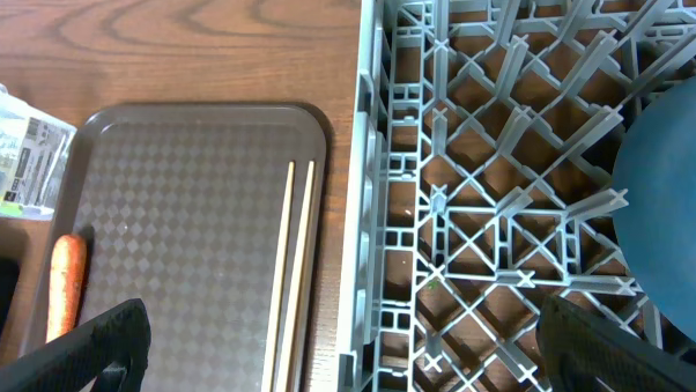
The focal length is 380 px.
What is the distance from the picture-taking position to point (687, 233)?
0.691 ft

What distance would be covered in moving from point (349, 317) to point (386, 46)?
0.765 ft

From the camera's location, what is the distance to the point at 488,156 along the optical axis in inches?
12.86

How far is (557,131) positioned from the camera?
1.041ft

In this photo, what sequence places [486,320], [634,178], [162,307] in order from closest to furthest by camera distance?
1. [634,178]
2. [486,320]
3. [162,307]

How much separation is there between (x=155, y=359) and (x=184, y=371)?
0.112 ft

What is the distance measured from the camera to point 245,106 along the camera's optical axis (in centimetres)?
39.0

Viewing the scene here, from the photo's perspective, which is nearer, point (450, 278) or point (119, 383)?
point (119, 383)

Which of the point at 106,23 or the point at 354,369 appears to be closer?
the point at 354,369

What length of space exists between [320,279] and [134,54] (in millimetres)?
354

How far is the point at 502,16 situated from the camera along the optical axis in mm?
302

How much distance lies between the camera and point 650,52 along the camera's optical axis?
310 millimetres

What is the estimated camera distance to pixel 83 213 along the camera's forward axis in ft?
1.355

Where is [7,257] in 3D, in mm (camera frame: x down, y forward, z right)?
(70, 426, -390)

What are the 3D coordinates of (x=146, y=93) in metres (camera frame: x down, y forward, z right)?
(-0.119, 0.431, -0.234)

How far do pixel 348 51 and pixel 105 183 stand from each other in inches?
11.96

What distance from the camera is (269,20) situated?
413 mm

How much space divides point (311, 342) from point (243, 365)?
0.224 feet

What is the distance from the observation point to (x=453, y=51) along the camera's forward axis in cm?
34.3

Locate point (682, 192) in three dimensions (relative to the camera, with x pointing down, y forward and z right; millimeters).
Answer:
(-2, 215, 193)

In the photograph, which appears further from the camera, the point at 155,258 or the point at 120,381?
the point at 155,258

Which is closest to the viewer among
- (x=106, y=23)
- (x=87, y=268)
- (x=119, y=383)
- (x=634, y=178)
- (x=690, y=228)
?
(x=119, y=383)

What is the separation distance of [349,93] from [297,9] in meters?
0.121
